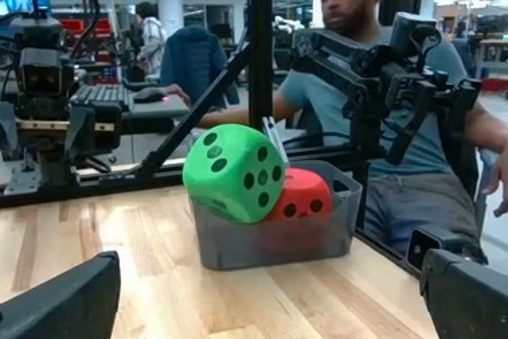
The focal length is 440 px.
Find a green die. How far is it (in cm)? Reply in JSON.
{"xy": [233, 166], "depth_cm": 42.0}
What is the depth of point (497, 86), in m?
4.466
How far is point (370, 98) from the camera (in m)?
0.849
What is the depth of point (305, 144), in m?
0.961
